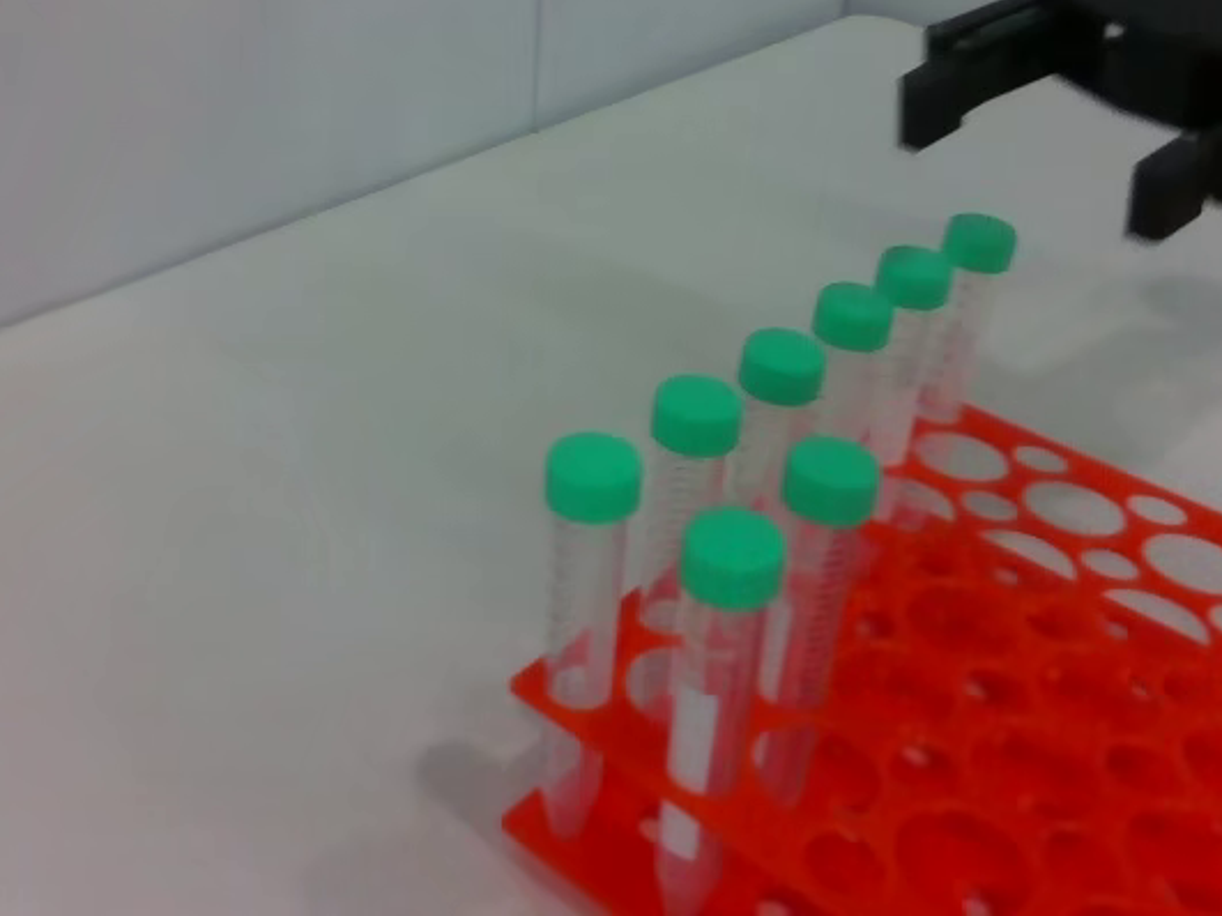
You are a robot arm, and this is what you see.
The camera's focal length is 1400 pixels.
**How far should the jaws open to grab the green cap near (x=730, y=546)? Give it in inches. Number only.**
0.8

